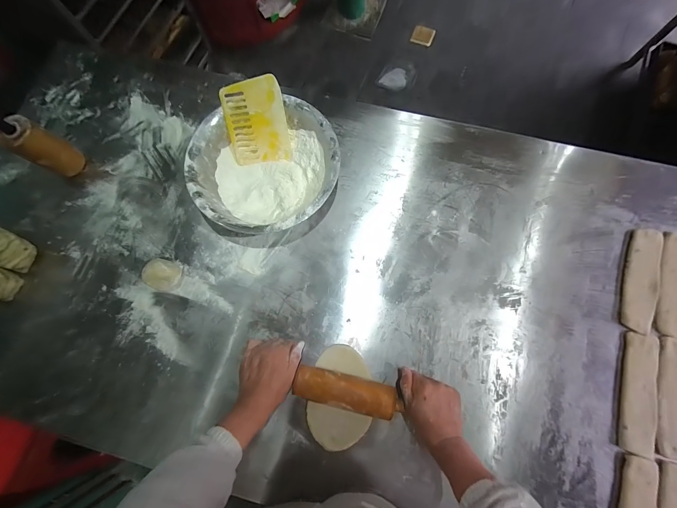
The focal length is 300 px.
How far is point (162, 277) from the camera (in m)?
0.543
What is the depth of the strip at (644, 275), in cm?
56.7
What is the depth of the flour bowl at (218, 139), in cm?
59.4
